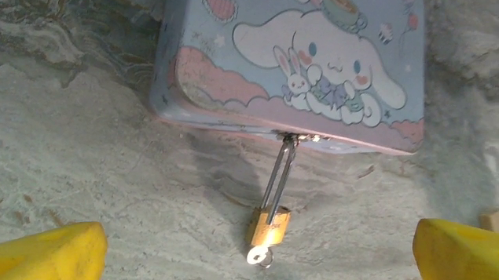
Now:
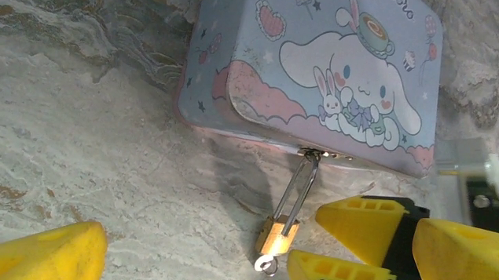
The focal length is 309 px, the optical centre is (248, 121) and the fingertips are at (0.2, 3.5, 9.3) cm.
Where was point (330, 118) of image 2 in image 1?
[297, 97]
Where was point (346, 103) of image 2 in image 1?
[314, 81]
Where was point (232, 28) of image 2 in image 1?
[180, 16]
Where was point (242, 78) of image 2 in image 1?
[192, 63]
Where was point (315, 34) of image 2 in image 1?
[272, 14]
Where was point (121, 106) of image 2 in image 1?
[93, 108]
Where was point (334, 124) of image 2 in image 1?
[302, 103]
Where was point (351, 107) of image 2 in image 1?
[321, 84]
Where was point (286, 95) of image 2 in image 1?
[244, 77]
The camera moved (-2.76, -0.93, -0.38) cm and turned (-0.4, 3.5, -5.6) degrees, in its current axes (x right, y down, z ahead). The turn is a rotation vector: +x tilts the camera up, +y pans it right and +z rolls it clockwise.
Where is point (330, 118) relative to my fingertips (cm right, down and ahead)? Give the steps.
In image 1: (297, 97)
Lens distortion: small
With the camera's turn undone = (297, 97) rotated by (0.4, -3.5, 5.6) degrees = (280, 99)
Shift in x = 280 - 330 = -50 px
Pixels from centre = 280 - 248 = 32 px
Depth = (focal length · move right - pixels from centre · move ahead) / shift = (309 · (-2.76) - 32 · (-0.38)) / (-50) = (-852.84 - (-12.16)) / (-50) = -840.68 / (-50) = 16.8 cm
Right of the camera = (x - centre x) · depth / focal length = (330 - 248) · 16.8 / 309 = 4.5 cm
Down from the camera = (y - centre y) · depth / focal length = (118 - 121) · 16.8 / 309 = -0.2 cm
From the fingertips = (right, down, depth) - fingertips = (4.5, -0.2, 16.8) - (0.2, 3.5, 9.3) = (4.3, -3.7, 7.5) cm
Would closing now pinch that exact spot? no
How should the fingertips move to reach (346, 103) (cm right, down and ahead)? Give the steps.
In image 1: (314, 81)
Lens distortion: small
With the camera's turn undone = (314, 81) rotated by (0.4, -3.5, 5.6) degrees = (298, 85)
Shift in x = 298 - 346 = -48 px
Pixels from centre = 298 - 248 = 50 px
Depth = (focal length · move right - pixels from centre · move ahead) / shift = (309 · (-2.76) - 50 · (-0.38)) / (-48) = (-852.84 - (-19)) / (-48) = -833.84 / (-48) = 17.4 cm
Right of the camera = (x - centre x) · depth / focal length = (346 - 248) · 17.4 / 309 = 5.5 cm
Down from the camera = (y - centre y) · depth / focal length = (103 - 121) · 17.4 / 309 = -1.0 cm
From the fingertips = (right, down, depth) - fingertips = (5.5, -1.0, 17.4) - (0.2, 3.5, 9.3) = (5.3, -4.5, 8.1) cm
Would closing now pinch that exact spot? no
